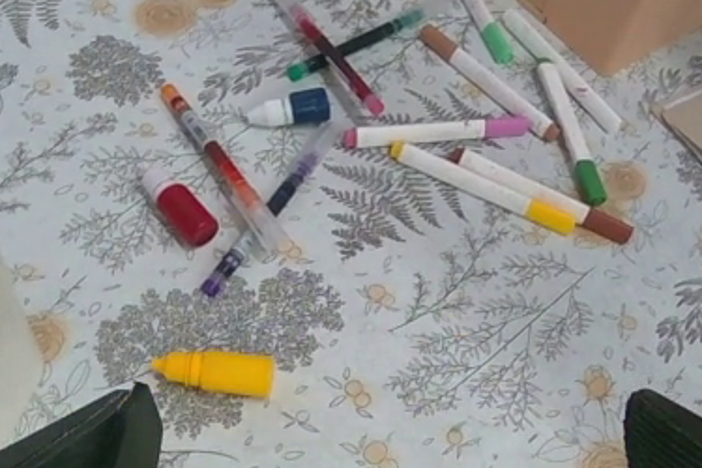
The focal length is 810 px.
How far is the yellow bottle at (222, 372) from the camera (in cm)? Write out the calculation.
Physical size ≈ 6.1 cm
Edges: (152, 364), (273, 378)
Size in pixels = √((273 - 152)² + (378 - 364)²) = 122 px
Distance from the camera = focal length · physical size / size in pixels = 810 · 6.1 / 122 = 40.5 cm
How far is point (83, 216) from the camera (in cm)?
45.4
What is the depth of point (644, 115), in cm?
56.7
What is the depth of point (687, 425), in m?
0.120
